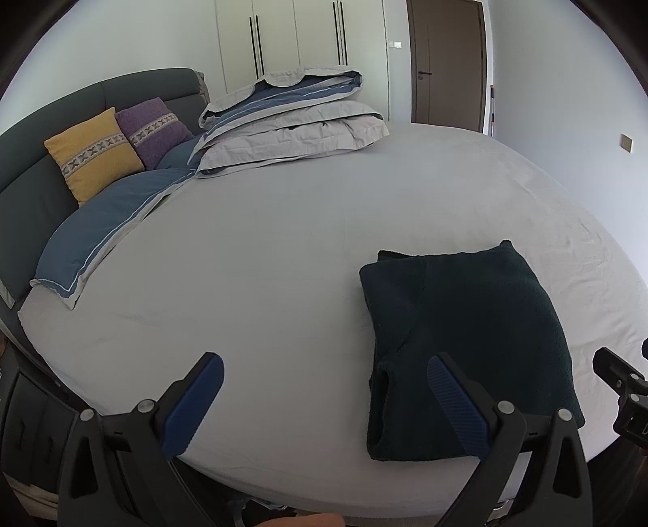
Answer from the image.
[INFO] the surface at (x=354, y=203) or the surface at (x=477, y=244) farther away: surface at (x=354, y=203)
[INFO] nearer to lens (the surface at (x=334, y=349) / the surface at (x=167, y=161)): surface at (x=334, y=349)
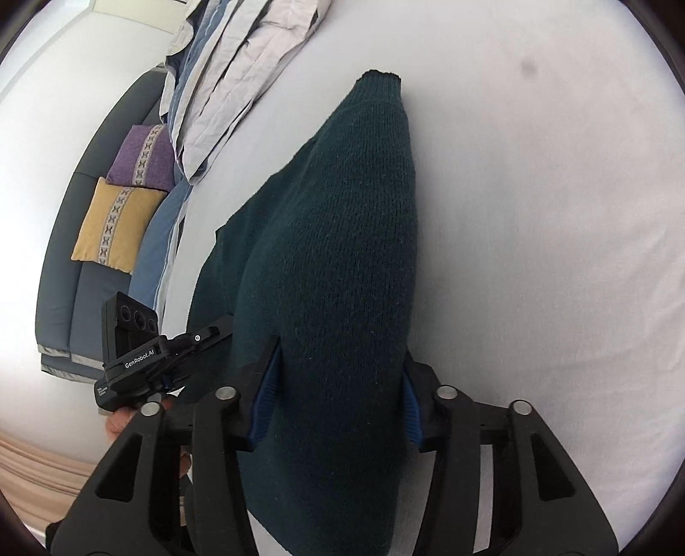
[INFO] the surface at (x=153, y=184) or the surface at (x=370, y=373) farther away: surface at (x=153, y=184)
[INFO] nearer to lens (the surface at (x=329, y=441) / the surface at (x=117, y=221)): surface at (x=329, y=441)
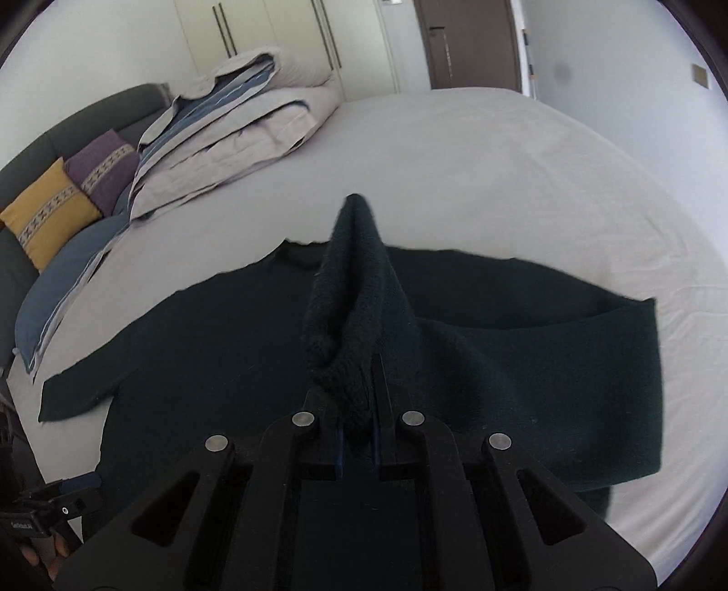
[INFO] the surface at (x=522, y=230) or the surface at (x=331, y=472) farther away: surface at (x=522, y=230)
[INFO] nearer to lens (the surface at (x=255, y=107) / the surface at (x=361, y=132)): surface at (x=255, y=107)
